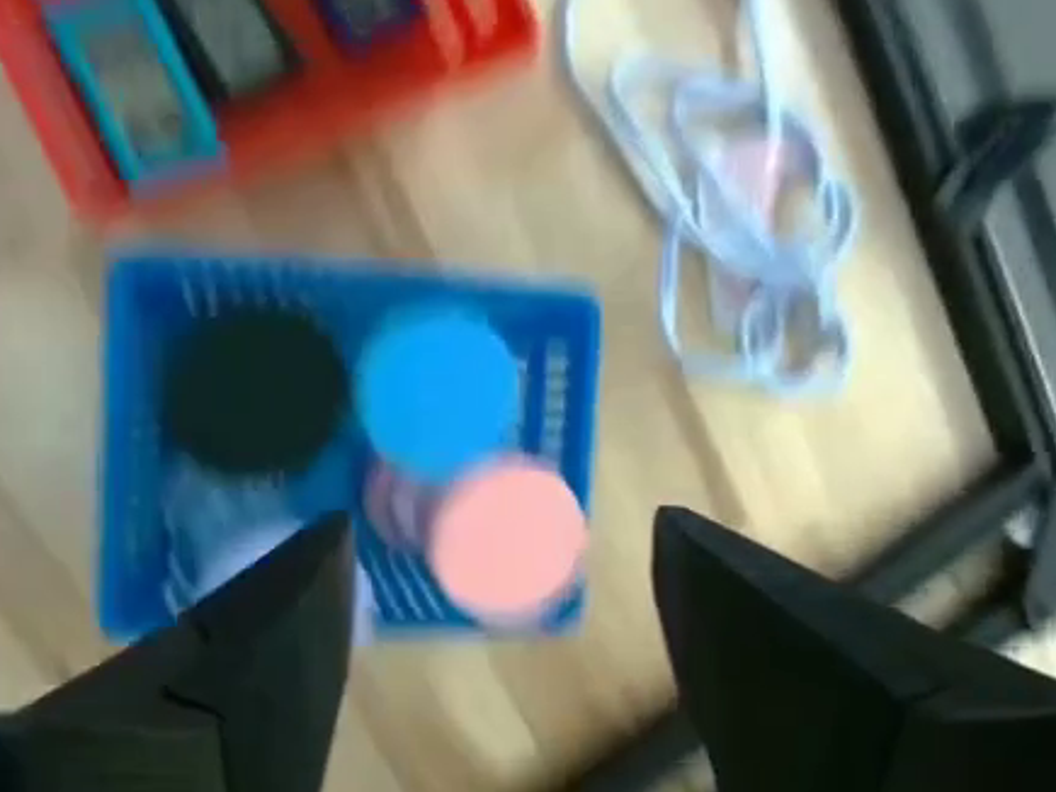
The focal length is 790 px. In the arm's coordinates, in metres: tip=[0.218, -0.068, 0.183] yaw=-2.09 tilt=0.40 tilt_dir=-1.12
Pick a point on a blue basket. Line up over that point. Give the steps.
Blue basket: pixel (171, 287)
Where the gripper would land: (399, 474)
Error right in the picture ≈ -0.060 m
Error up in the picture ≈ 0.050 m
Picture right, in the arm's axes = (cos(yaw), sin(yaw)) = (cos(-2.09), sin(-2.09)) = (-0.496, -0.868)
Picture up, in the arm's axes = (-sin(yaw), cos(yaw)) = (0.868, -0.496)
Move = error right * picture right + error up * picture up = -0.060 * (-0.496, -0.868) + 0.050 * (0.868, -0.496) = (0.073, 0.027) m
Target = tip + move = (0.218, -0.068) + (0.073, 0.027) = (0.291, -0.041) m
Length of the move = sqrt(0.073^2 + 0.027^2) = 0.078 m
Lined up to begin with (within 0.02 m)? 0.078 >= 0.02, so no
